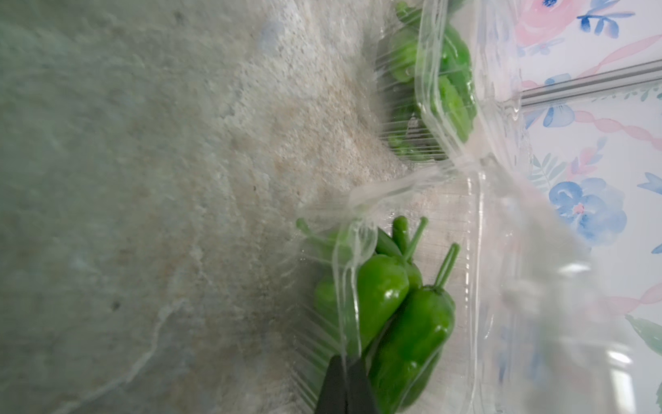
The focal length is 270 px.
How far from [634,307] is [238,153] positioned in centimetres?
75.6

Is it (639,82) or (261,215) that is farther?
(639,82)

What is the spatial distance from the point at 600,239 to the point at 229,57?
761 mm

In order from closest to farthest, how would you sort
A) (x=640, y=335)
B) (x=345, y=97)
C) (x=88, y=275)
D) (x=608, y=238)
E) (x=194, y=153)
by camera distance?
(x=88, y=275) → (x=194, y=153) → (x=345, y=97) → (x=640, y=335) → (x=608, y=238)

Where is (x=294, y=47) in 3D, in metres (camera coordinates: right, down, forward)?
(-0.018, -0.075, 0.139)

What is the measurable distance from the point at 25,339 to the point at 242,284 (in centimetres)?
6.0

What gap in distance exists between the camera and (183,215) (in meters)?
0.101

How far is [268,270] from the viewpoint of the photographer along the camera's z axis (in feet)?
0.416

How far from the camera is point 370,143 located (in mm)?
189

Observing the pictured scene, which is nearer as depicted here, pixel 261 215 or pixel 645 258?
pixel 261 215

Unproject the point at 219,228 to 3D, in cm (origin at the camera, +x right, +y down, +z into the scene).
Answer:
(-4.4, 0.8, 11.0)

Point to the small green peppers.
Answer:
[409,330]

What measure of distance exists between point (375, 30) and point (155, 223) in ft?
0.596

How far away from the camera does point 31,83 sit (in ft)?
0.244

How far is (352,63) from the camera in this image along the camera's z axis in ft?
0.571

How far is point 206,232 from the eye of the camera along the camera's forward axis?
0.107 m

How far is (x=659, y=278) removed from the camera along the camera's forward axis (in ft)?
1.559

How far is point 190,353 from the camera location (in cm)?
10.2
